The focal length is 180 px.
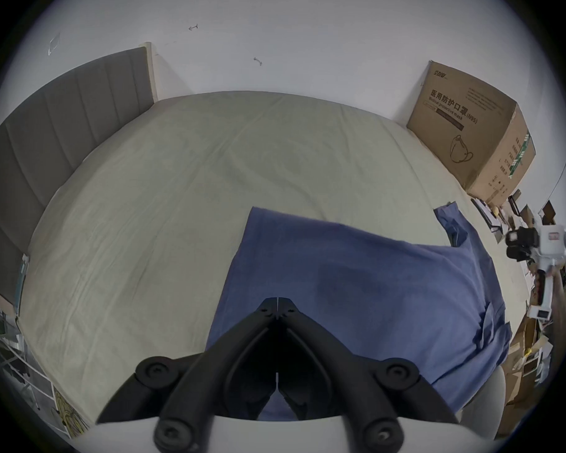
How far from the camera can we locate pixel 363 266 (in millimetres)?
209

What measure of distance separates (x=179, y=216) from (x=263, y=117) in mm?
404

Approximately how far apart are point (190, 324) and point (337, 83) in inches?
41.43

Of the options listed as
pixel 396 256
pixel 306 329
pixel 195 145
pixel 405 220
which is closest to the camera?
pixel 306 329

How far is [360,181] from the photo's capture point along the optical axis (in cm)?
32.2

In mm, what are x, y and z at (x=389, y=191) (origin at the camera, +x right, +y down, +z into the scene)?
(222, -73, 321)

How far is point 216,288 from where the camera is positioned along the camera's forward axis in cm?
17.5

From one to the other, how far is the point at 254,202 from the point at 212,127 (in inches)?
12.21

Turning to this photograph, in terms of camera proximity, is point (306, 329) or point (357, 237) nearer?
point (306, 329)

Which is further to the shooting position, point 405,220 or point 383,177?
point 383,177

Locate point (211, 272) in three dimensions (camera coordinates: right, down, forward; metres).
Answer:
(-0.081, 0.053, 0.185)

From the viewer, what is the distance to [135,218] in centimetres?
21.0

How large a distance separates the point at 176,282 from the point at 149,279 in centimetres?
3.9

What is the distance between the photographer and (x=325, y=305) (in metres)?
0.177

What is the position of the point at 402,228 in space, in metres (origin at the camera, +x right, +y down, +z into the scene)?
(0.209, 0.005, 0.264)

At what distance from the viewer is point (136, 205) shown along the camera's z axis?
225 mm

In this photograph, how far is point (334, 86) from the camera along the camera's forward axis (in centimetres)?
69.1

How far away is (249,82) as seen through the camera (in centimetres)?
67.6

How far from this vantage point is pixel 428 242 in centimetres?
25.5

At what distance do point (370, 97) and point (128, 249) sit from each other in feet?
3.748

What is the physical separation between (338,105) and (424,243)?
77.9 cm

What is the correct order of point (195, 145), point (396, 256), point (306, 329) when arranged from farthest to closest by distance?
point (195, 145) > point (396, 256) > point (306, 329)
